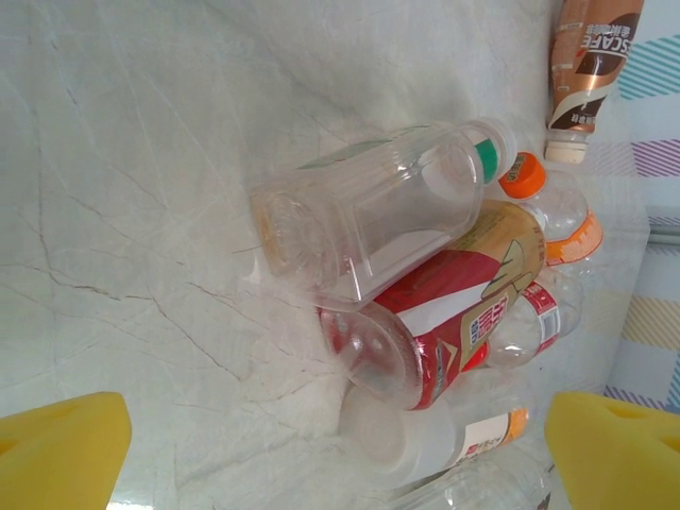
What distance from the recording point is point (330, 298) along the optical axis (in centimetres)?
17.5

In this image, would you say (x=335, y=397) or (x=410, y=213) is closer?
(x=410, y=213)

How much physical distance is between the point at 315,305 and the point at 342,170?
3.41 inches

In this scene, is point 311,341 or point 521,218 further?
point 521,218

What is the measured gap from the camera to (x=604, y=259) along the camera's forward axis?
570 millimetres

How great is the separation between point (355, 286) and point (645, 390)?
74.8 centimetres

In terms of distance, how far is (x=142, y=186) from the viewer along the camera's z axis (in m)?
0.155

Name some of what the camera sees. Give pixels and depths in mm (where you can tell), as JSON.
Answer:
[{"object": "red-labelled bottle", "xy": [446, 313], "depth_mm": 189}, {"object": "clear green-capped bottle", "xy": [372, 213]}]

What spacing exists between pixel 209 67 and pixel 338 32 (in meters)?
0.076

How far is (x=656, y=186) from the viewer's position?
0.662 metres

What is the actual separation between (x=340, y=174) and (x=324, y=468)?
176 mm

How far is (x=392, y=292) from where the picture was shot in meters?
0.188

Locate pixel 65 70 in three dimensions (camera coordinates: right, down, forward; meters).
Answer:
(-0.087, -0.060, 0.134)

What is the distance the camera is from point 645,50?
477 mm

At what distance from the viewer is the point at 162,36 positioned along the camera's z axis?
0.499ft

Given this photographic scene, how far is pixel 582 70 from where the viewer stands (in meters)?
0.344

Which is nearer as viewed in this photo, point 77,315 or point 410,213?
point 77,315

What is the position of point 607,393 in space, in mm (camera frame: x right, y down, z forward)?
(465, 234, 702)
